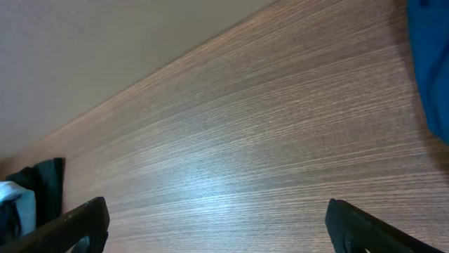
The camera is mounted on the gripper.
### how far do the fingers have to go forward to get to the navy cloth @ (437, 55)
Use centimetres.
Still 12.7 centimetres.

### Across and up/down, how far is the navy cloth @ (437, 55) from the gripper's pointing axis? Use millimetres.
Go 180 millimetres to the right and 46 millimetres up.

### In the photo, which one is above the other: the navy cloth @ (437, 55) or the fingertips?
The navy cloth @ (437, 55) appears above the fingertips in the photo.

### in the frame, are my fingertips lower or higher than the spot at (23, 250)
The fingertips are higher in the frame.

